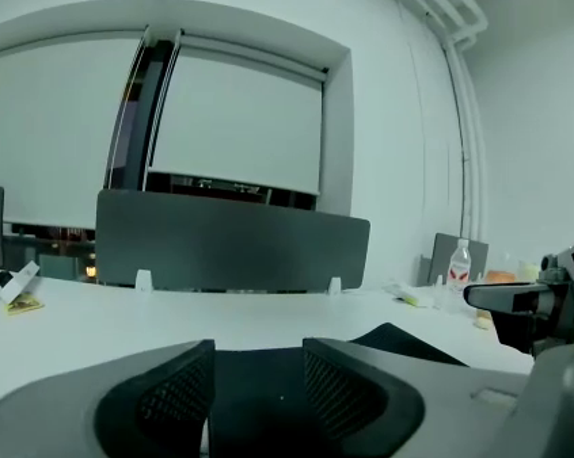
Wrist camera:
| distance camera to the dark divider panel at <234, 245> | 50.1 cm. |
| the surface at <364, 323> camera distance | 44.1 cm. |
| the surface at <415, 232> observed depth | 94.0 cm. |
